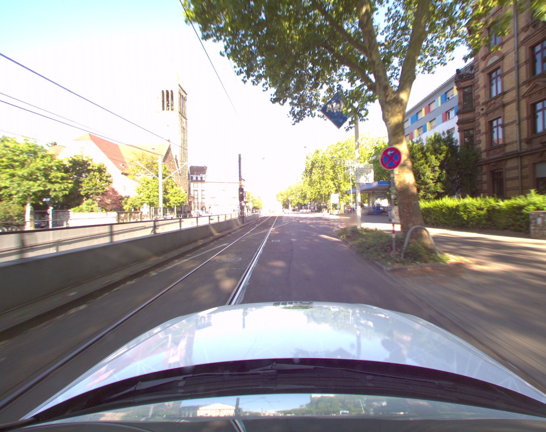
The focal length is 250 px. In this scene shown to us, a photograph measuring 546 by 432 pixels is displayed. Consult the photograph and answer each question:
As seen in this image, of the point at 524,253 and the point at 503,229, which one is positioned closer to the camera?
the point at 524,253

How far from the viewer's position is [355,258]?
767 cm

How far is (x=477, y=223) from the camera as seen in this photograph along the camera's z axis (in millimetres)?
11767

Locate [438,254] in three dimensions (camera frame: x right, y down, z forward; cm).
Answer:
(455, 104, 651)

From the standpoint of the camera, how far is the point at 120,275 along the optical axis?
5843 mm

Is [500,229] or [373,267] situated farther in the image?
[500,229]

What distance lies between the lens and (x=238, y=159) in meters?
24.9

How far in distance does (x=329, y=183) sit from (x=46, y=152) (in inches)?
2079

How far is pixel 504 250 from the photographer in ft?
22.8

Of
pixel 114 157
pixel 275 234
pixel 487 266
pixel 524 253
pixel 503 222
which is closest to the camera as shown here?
pixel 487 266

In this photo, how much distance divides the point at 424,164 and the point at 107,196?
158ft

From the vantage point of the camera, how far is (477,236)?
32.9 ft

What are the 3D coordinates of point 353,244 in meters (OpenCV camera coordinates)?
(3.14, 1.10, 9.41)

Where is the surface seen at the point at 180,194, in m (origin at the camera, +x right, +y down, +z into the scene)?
(-18.68, -4.38, 51.78)

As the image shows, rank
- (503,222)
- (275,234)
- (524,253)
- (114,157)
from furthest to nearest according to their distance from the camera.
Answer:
(114,157) > (275,234) > (503,222) > (524,253)

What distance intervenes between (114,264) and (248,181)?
1977 centimetres

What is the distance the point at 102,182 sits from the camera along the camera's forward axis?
4680cm

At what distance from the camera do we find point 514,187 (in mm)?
15299

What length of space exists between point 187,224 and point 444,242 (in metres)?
28.4

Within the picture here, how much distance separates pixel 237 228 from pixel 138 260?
12.9 metres

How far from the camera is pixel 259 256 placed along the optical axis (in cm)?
849

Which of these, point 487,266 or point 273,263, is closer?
point 487,266

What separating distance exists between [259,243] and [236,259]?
3672mm
